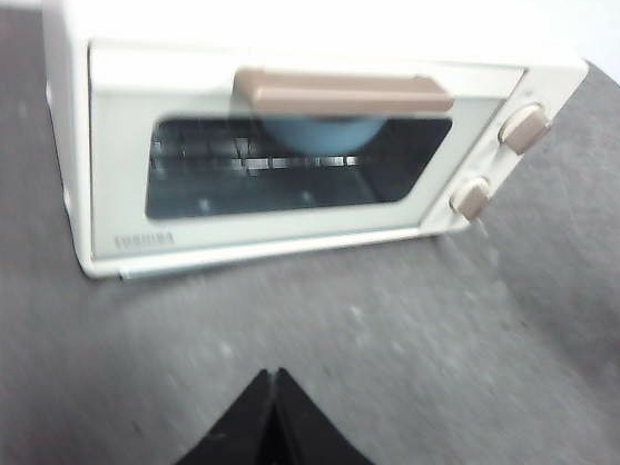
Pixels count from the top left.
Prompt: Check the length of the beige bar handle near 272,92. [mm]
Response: 136mm

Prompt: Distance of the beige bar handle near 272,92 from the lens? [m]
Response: 0.265m

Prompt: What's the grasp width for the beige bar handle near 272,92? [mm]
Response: 23mm

